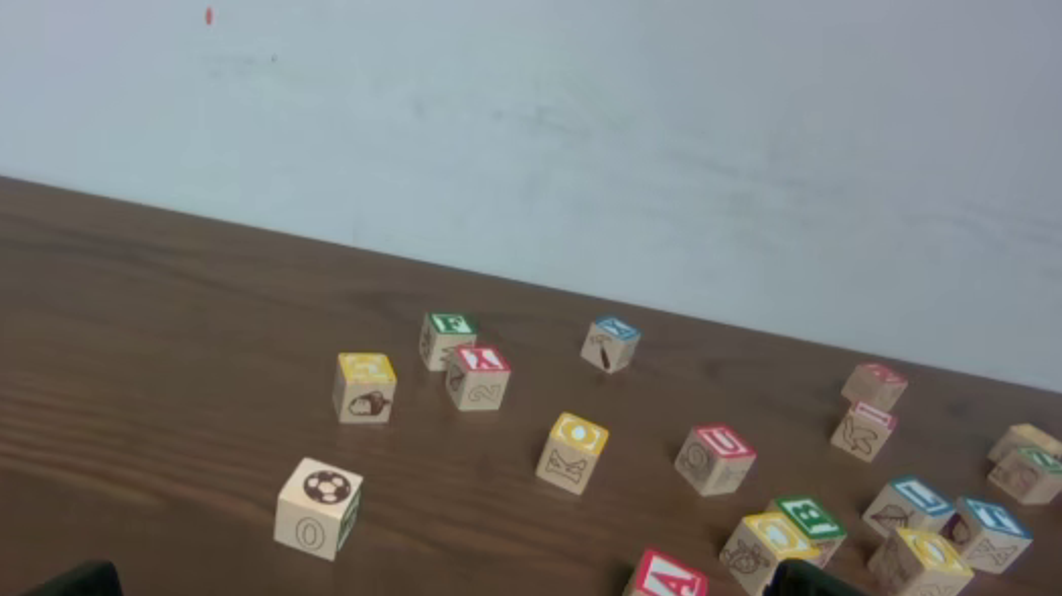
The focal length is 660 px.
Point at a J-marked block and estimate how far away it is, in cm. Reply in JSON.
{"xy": [576, 444], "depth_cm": 36.8}
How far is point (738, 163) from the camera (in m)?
0.56
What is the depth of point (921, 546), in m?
0.35
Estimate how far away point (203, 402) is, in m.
0.38
